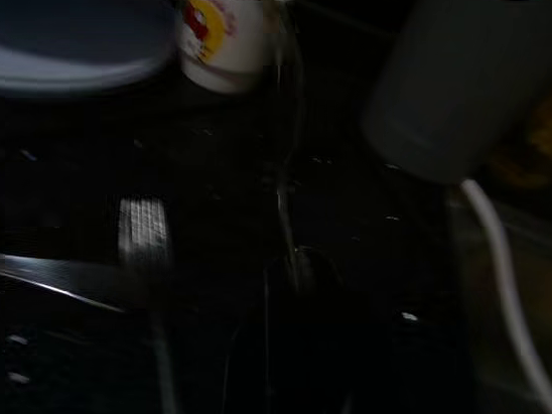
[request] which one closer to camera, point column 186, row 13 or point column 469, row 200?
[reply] Point column 186, row 13
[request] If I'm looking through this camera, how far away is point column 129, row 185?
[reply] 24.5 cm
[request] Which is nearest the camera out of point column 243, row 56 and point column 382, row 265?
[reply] Point column 382, row 265
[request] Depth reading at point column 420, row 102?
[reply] 32.5 cm
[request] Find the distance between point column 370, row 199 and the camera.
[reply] 31.7 cm
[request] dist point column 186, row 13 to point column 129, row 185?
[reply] 15.8 cm
